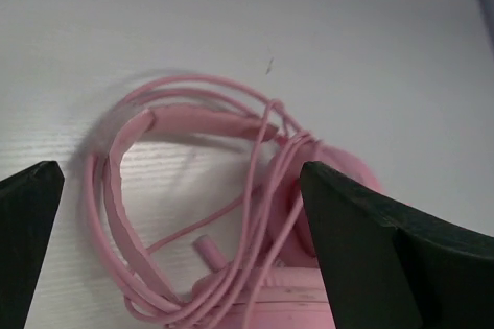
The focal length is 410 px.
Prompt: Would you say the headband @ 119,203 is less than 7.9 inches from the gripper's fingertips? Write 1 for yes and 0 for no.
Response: 1

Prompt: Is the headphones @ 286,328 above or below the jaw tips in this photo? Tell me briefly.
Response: In the photo, the headphones @ 286,328 is below the jaw tips.

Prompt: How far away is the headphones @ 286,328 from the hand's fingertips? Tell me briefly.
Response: Around 4.9 inches to the headphones @ 286,328.

